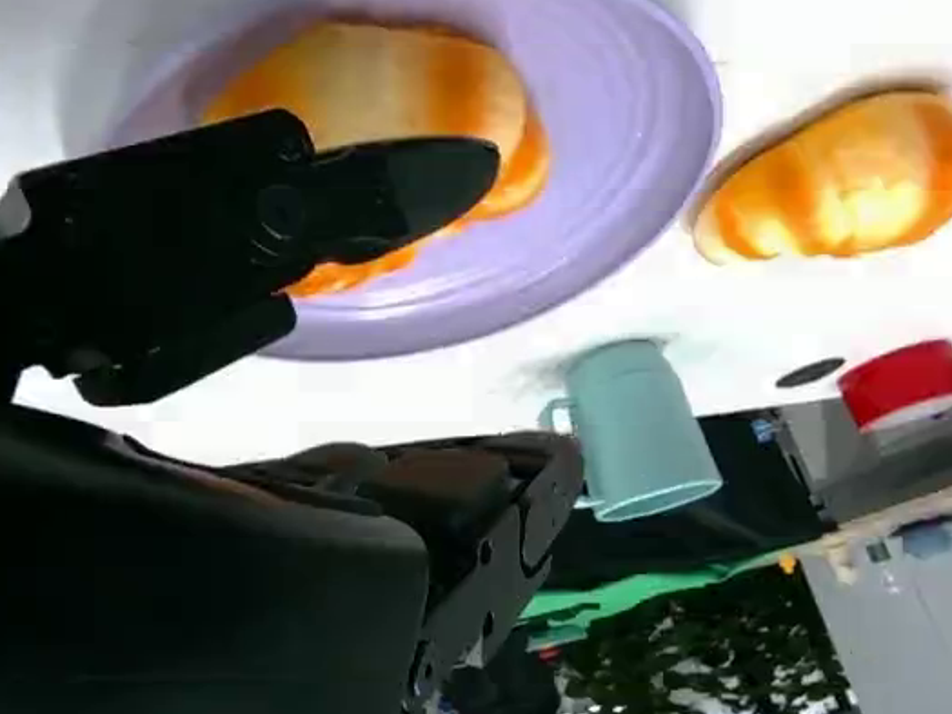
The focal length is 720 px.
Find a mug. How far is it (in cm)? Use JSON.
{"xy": [634, 427], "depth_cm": 41.7}
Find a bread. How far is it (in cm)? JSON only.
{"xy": [872, 177], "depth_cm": 26.1}
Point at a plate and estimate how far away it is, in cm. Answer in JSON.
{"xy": [622, 82], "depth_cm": 22.2}
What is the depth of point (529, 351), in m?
0.419
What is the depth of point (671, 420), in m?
0.420
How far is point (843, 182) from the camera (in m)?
0.264
